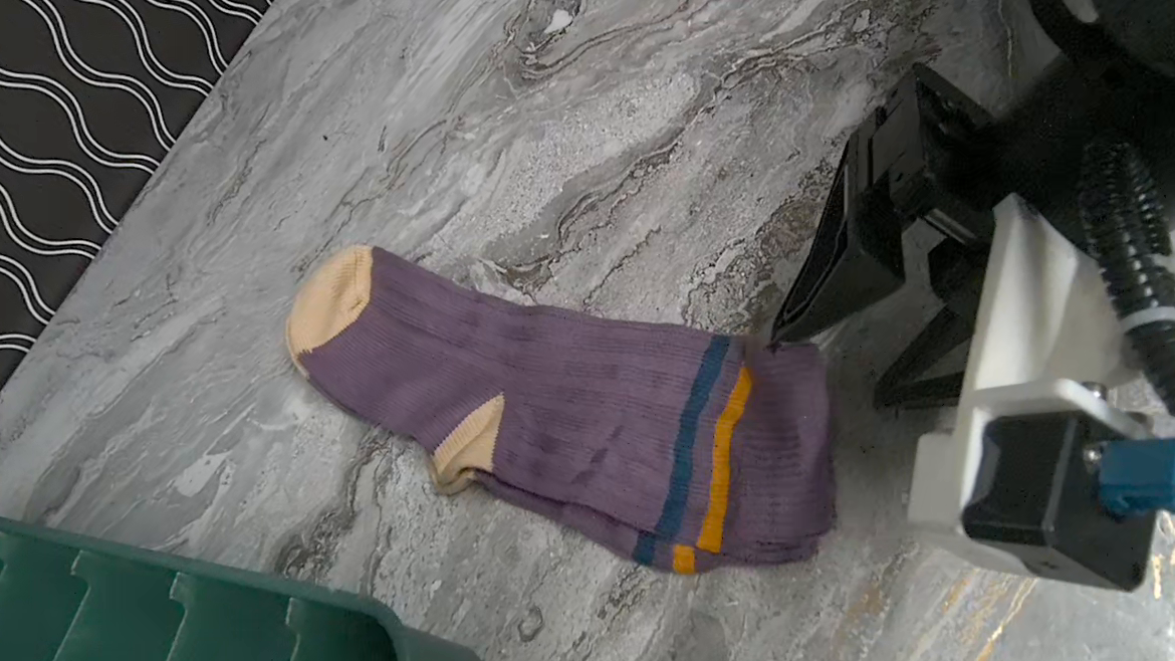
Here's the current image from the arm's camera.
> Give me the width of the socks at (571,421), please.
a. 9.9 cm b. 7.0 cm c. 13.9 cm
a. 9.9 cm
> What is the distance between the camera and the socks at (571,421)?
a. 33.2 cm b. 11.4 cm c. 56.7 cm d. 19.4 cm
a. 33.2 cm
